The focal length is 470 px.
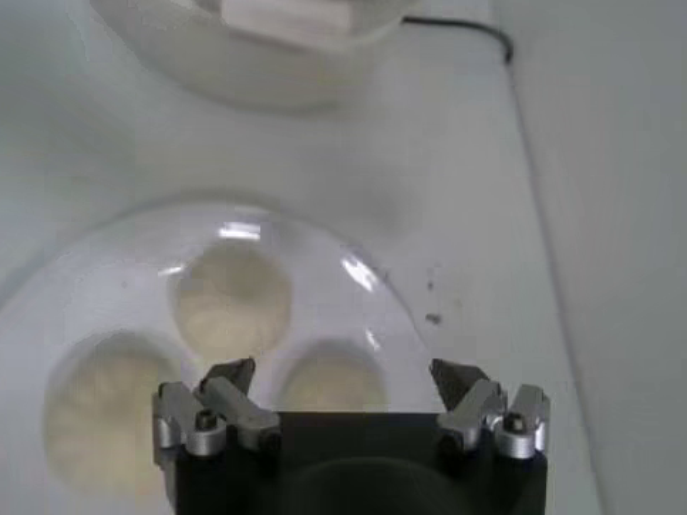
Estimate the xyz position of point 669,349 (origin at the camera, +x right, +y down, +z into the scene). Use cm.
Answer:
(26.7, 7.5, 39.5)

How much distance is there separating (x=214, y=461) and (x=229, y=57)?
0.30m

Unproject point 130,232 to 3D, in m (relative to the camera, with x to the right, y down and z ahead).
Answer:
(-0.142, -0.017, 0.307)

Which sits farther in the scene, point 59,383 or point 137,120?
point 137,120

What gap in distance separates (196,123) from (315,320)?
0.18 m

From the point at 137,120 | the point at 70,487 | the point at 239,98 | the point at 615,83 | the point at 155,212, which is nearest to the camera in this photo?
the point at 70,487

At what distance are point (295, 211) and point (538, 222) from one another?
252 mm

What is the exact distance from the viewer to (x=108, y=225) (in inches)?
11.85

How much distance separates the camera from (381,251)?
397 millimetres

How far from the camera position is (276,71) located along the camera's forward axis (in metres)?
0.36

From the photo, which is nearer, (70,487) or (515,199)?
(70,487)

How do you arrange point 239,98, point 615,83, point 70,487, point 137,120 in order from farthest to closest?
point 615,83 → point 239,98 → point 137,120 → point 70,487

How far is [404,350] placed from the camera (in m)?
0.37

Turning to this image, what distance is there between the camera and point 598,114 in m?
0.46

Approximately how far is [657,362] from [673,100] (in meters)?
0.22

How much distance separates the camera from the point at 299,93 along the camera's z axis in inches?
15.45

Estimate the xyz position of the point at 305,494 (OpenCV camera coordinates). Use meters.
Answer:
(-0.010, 0.064, 0.126)

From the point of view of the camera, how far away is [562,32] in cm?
50.6

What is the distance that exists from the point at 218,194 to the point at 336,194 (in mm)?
98

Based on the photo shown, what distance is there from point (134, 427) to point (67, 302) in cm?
8.9

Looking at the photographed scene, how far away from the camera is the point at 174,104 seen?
0.36 m

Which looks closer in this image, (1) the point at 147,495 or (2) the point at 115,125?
(1) the point at 147,495

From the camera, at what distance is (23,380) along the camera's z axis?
267 mm
